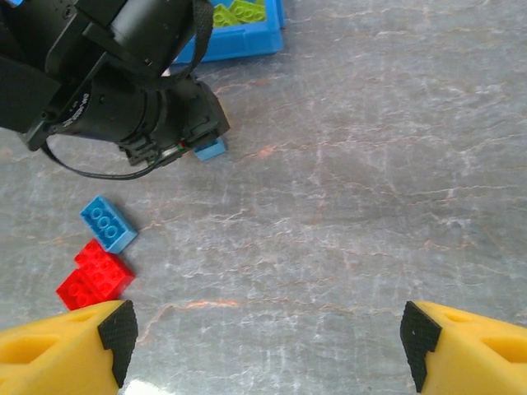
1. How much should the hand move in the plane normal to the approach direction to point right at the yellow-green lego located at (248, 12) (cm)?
left by 2.6 / up by 10.5
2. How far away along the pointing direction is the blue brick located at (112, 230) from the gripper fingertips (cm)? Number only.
23.3
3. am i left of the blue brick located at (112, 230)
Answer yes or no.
No.
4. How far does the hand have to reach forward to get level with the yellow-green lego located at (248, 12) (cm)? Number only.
42.7
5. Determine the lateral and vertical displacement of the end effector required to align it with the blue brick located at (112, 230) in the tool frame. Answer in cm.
left by 17.2 / down by 11.9
